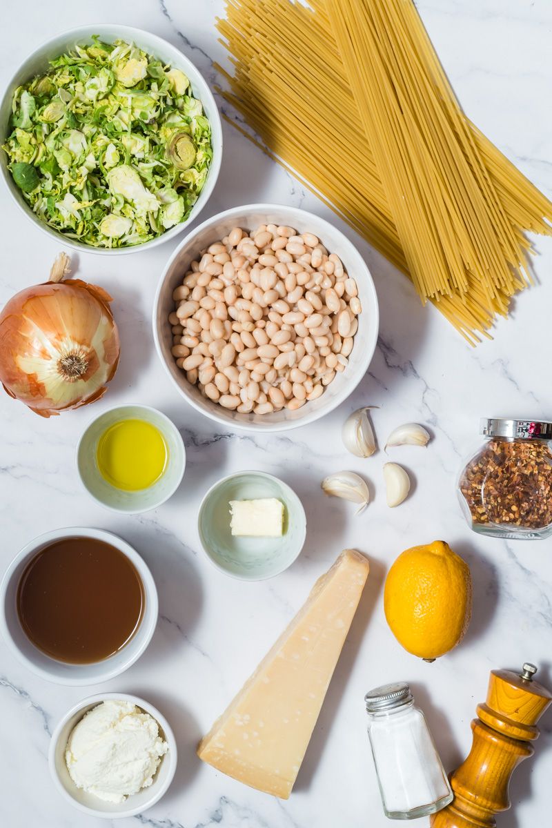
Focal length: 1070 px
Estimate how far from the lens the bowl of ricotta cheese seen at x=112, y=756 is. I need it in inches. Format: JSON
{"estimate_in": 29.3}
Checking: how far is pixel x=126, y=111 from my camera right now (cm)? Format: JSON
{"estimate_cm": 72.2}
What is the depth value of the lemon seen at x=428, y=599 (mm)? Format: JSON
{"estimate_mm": 728}
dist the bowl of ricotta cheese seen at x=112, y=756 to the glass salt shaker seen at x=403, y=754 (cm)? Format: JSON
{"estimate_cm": 20.4}
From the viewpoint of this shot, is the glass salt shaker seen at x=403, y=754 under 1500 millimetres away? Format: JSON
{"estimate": true}
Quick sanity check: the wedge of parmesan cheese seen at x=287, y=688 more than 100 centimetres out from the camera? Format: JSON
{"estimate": false}
